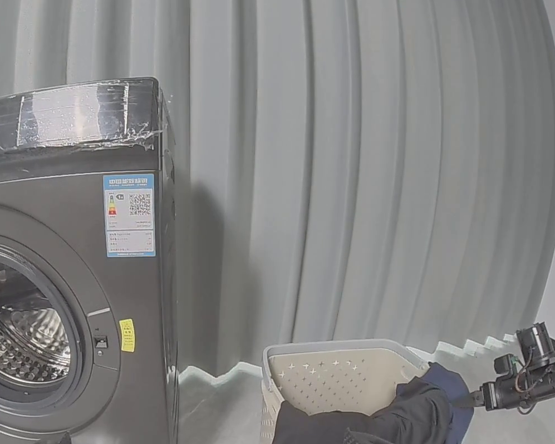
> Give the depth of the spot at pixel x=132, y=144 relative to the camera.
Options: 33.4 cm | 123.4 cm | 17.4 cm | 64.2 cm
33.4 cm
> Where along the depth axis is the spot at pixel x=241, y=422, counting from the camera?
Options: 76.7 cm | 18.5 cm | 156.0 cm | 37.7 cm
76.7 cm
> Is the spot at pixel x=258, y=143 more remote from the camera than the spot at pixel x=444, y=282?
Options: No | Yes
No
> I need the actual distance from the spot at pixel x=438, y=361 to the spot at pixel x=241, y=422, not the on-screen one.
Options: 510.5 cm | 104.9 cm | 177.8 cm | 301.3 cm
104.9 cm
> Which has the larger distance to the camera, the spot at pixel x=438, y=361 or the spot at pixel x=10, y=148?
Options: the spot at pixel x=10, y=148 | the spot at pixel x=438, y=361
the spot at pixel x=438, y=361
